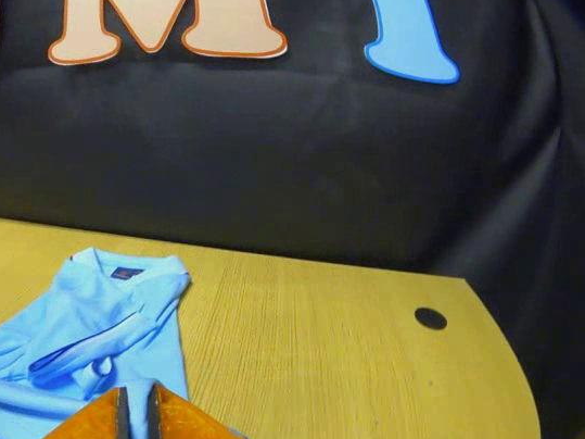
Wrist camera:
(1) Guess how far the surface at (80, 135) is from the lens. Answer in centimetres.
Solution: Somewhere near 46.2 centimetres.
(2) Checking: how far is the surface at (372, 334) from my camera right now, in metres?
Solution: Close to 0.412 metres.
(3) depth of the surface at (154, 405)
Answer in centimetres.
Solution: It's roughly 10.9 centimetres from the lens.
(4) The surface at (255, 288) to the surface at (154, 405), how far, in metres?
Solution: ~0.364 metres
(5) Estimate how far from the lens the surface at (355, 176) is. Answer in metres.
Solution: About 0.539 metres from the camera.
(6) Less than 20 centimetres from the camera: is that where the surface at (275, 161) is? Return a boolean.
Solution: False
